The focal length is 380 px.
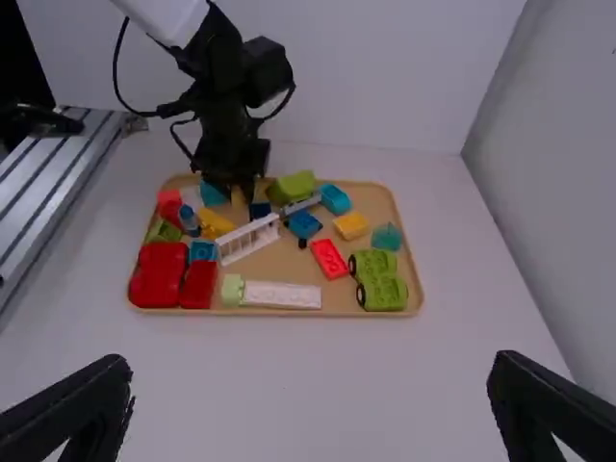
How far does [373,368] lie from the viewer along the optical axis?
433mm

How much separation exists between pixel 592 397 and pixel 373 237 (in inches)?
19.94

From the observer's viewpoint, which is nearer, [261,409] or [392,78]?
[261,409]

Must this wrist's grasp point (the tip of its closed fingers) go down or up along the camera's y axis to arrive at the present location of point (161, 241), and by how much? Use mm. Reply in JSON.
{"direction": "up", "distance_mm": 27}

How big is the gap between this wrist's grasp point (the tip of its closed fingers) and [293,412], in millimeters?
331

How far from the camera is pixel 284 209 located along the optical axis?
0.562 m

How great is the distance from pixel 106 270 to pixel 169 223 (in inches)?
3.97

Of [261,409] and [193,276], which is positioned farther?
[193,276]

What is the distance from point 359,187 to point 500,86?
0.322m

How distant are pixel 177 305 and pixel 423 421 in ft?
0.998

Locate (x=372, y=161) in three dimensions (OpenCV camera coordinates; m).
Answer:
(0.121, -0.144, 0.730)

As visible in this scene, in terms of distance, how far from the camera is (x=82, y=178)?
57.3cm

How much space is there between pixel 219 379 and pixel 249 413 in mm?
49

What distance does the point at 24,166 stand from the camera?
22.15 inches

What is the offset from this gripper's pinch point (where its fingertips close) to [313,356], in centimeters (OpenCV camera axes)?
(0.4, 10.5, 34.1)

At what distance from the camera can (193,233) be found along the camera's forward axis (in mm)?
535

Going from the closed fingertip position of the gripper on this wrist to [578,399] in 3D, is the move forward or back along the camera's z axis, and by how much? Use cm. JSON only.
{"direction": "back", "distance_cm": 2.8}

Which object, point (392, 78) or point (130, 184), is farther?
point (392, 78)

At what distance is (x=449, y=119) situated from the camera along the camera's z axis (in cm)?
72.1

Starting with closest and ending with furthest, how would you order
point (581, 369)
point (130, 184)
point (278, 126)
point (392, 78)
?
point (581, 369), point (130, 184), point (392, 78), point (278, 126)

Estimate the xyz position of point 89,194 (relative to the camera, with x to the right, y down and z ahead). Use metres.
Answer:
(-0.344, -0.064, 0.585)

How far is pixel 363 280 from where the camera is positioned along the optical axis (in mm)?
489

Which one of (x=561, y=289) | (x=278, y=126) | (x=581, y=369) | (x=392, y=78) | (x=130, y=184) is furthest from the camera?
(x=278, y=126)

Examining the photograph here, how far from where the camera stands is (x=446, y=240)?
0.594m

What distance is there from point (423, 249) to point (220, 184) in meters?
0.316

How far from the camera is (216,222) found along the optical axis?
0.523 m

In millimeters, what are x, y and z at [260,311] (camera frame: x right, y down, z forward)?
(-60, 92, 461)
